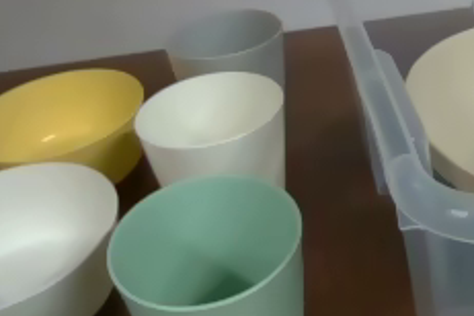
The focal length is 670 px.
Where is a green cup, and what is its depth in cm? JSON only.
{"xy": [206, 259], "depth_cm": 29.7}
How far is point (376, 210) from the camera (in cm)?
37.5
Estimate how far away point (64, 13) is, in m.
0.597
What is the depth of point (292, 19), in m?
0.613
